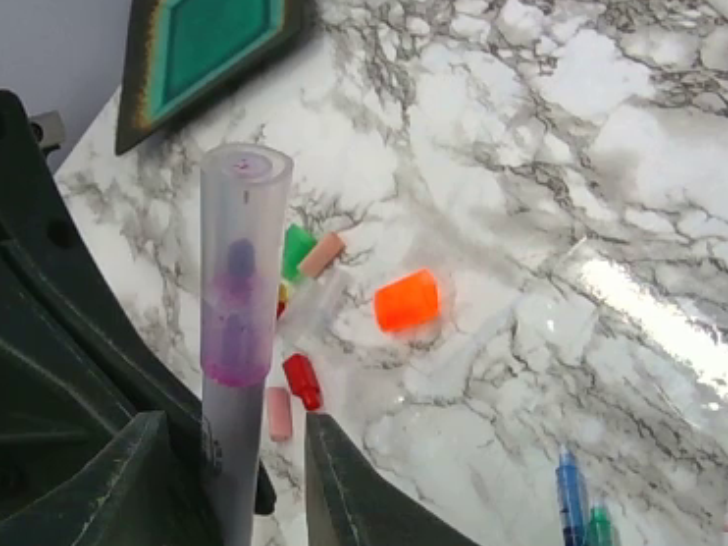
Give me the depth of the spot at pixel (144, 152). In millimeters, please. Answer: approx. 666 mm
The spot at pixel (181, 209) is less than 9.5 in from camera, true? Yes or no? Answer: no
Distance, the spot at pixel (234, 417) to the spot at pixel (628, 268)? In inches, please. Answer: approx. 10.4 in
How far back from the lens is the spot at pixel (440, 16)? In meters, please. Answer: approx. 0.499 m
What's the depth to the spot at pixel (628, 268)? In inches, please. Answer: approx. 13.9 in
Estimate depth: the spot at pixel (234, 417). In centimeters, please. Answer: approx. 12.9 cm
